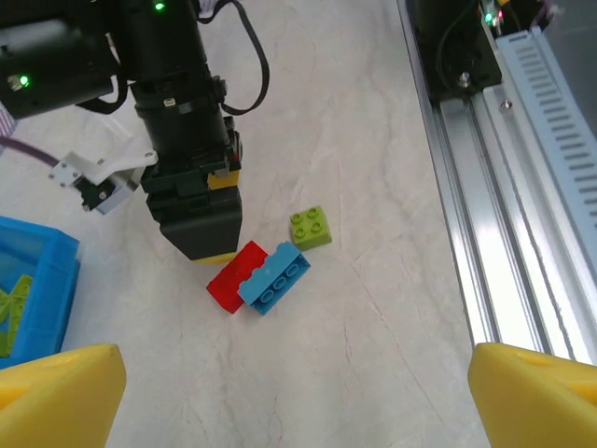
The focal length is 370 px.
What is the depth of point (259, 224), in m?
0.385
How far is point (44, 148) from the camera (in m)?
0.613
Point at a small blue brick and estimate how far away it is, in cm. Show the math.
Location: (284, 266)
Endpoints: (247, 304), (300, 251)
Size in pixels = √((300 - 247)² + (304 - 251)²) = 75 px
Real size ≈ 6.3 cm
Depth = focal length · real size / size in pixels = 370 · 6.3 / 75 = 31.1 cm
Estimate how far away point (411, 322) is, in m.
0.289
